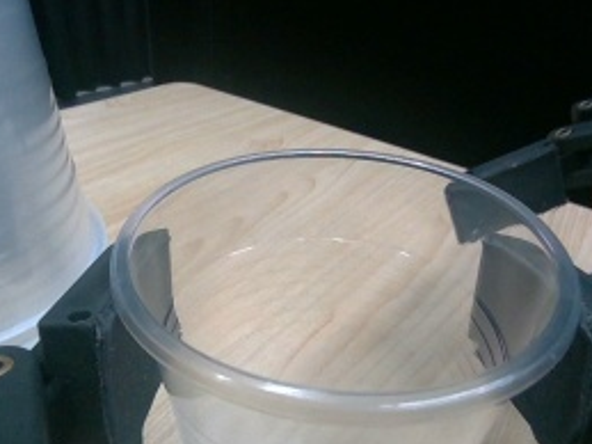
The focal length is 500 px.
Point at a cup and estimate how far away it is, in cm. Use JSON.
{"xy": [350, 429], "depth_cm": 6.2}
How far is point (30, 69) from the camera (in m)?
0.094
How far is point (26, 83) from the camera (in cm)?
9.2
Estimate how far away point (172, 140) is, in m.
0.416
